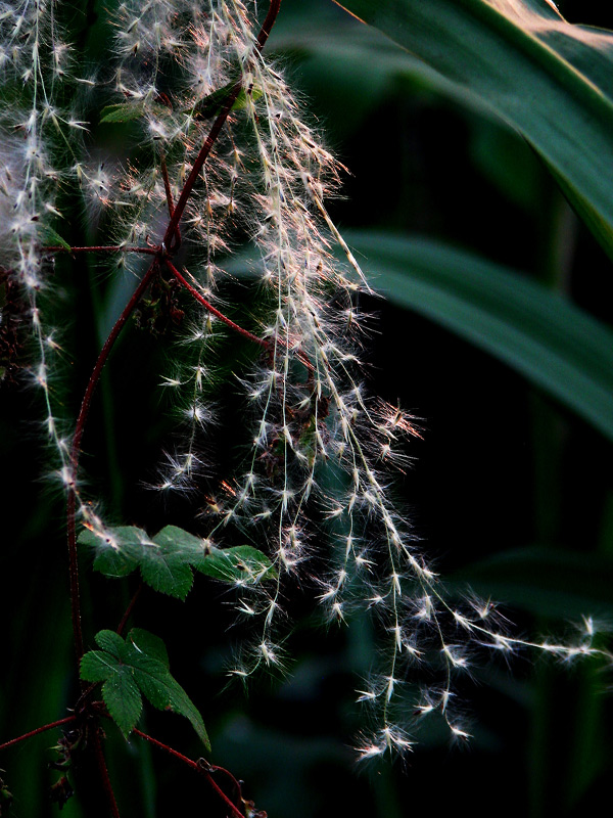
measured depth of the compound leaf at (137, 679): 10.4 in.
